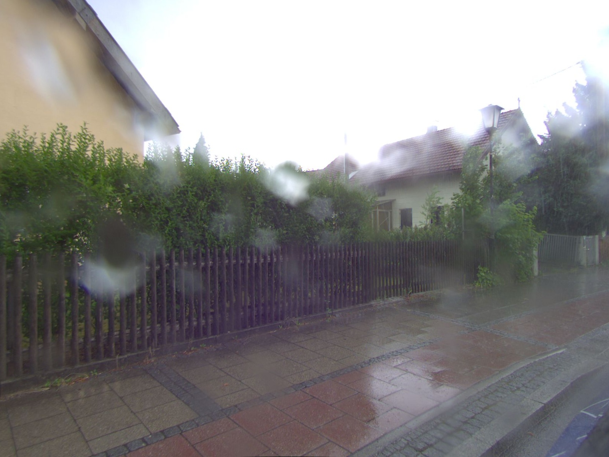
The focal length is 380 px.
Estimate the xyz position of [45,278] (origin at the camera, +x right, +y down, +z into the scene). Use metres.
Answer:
(-2.29, 0.43, 3.26)

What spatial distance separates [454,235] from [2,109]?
10040 mm

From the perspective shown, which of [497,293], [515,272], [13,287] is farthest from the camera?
[515,272]

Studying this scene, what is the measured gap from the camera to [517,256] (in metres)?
9.84

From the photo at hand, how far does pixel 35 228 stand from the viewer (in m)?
3.41

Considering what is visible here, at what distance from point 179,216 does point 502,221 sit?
820 centimetres

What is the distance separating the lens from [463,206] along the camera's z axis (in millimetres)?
10226

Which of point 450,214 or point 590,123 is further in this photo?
point 590,123

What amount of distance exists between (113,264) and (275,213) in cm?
233

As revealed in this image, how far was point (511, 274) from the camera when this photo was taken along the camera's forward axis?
971cm

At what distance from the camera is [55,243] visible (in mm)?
3548

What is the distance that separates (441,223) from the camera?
10836mm

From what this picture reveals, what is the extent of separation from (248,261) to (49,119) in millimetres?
5635

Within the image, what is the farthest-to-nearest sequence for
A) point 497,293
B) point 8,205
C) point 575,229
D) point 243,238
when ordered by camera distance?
point 575,229
point 497,293
point 243,238
point 8,205

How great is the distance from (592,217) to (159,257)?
15.8 m

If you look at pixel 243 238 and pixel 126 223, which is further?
pixel 243 238

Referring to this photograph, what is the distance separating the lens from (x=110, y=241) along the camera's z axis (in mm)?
3863

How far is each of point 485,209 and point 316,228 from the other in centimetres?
595

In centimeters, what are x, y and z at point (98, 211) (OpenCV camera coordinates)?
(-212, -17, 381)

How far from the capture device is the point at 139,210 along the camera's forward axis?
4.08m

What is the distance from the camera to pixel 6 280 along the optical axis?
10.1 ft

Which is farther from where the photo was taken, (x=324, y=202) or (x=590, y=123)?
(x=590, y=123)

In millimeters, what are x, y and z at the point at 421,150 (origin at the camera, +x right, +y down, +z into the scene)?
(6759, -4353, 22231)
